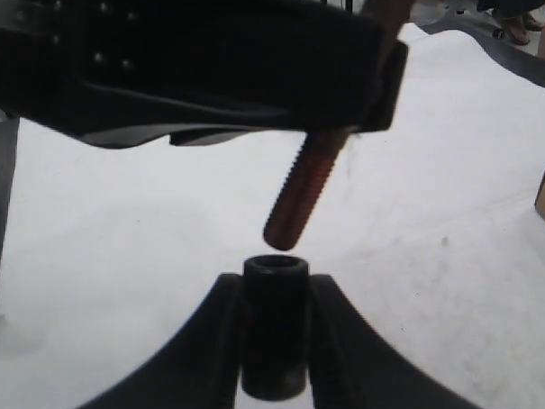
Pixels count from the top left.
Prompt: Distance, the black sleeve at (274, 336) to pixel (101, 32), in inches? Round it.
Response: 3

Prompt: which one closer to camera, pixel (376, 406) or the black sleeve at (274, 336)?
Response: pixel (376, 406)

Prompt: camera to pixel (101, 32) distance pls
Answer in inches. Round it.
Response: 4

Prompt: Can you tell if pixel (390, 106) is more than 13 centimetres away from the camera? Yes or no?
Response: No

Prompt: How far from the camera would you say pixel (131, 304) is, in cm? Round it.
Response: 33

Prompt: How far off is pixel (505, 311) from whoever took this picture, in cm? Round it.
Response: 30

